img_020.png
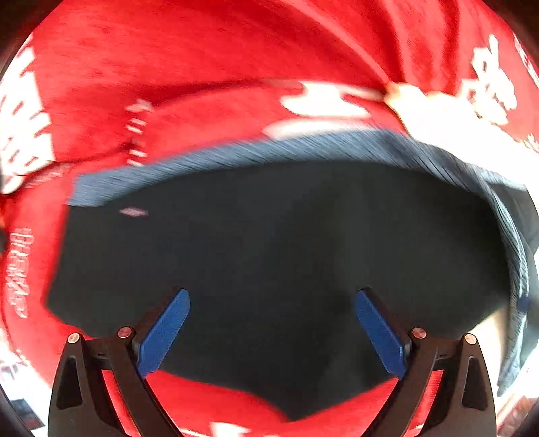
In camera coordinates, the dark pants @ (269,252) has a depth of 0.138 m.
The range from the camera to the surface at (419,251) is 0.126 m.
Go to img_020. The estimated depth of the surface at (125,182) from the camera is 0.173 m.
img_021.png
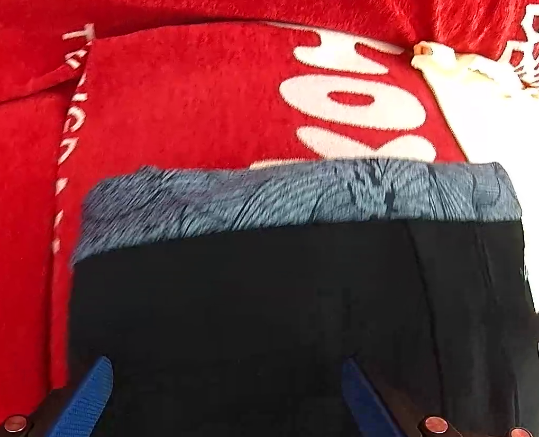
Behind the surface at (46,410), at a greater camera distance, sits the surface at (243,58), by 0.213 m.
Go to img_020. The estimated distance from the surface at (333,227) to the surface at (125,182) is 0.201 m.
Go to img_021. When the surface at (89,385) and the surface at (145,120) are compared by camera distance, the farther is the surface at (145,120).
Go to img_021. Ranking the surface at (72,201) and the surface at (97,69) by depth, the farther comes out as the surface at (97,69).
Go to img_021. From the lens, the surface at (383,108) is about 0.276 m away.
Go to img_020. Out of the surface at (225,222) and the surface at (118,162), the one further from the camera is the surface at (118,162).
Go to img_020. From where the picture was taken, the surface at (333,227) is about 0.139 m away.
